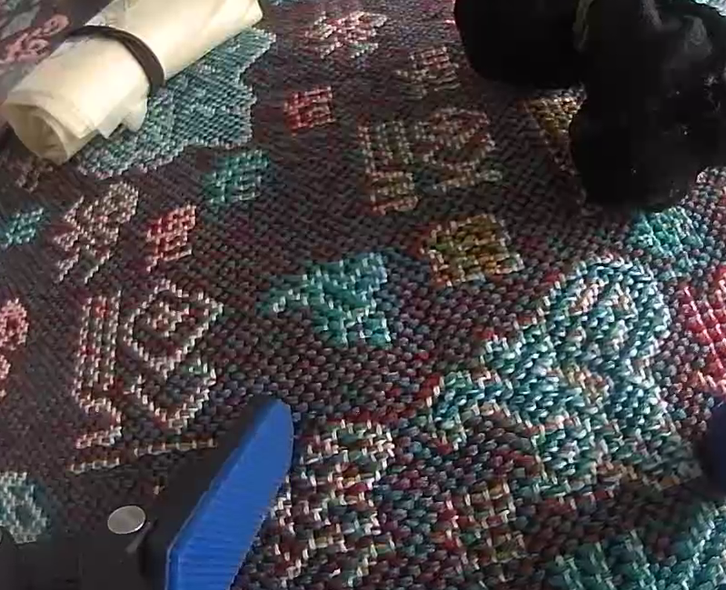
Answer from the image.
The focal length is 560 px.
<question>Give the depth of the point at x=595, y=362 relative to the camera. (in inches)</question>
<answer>4.5 inches</answer>
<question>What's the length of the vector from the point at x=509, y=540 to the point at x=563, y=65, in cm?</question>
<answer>12.5 centimeters</answer>
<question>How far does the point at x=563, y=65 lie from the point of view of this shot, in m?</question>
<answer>0.142 meters</answer>
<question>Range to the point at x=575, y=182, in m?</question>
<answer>0.143 meters</answer>
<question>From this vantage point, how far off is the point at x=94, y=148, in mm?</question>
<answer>201 millimeters</answer>
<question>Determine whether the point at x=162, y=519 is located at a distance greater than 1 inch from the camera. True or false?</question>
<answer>True</answer>
